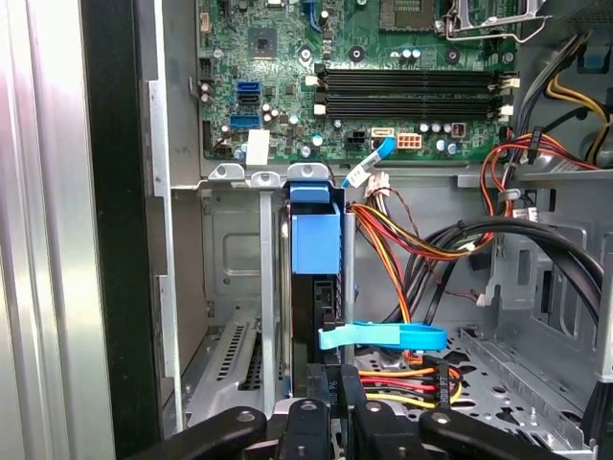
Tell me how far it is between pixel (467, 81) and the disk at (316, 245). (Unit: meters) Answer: 0.211 meters
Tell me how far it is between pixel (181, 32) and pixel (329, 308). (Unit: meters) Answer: 0.206 meters
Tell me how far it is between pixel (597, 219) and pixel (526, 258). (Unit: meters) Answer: 0.062 meters
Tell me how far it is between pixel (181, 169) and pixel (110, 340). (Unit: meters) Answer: 0.130 meters
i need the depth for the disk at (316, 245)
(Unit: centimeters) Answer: 16.5 centimeters
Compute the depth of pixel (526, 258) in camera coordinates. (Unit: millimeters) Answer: 272 millimeters
